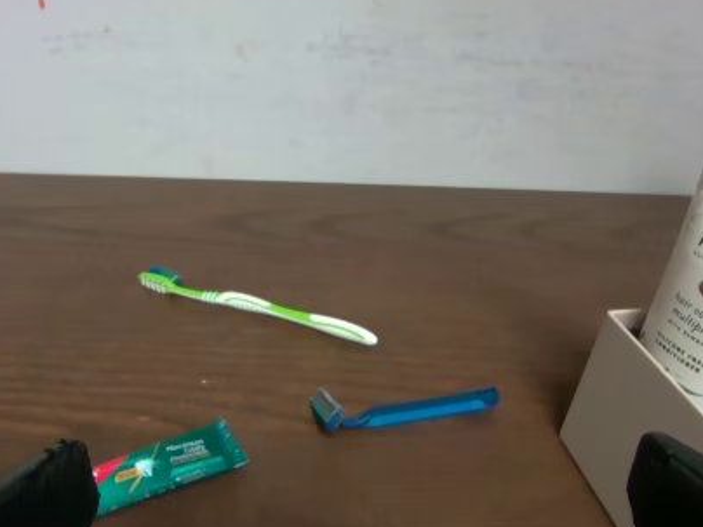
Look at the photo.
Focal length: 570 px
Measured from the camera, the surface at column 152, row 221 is 52.1 cm away.
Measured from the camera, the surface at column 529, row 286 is 47.9 cm away.
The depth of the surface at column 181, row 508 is 27.3 cm.
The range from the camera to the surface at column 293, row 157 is 60.8 cm.
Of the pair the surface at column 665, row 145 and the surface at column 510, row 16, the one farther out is the surface at column 665, row 145.
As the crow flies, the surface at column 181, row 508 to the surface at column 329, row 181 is 41.7 cm.
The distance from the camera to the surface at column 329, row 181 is 62.9 cm.
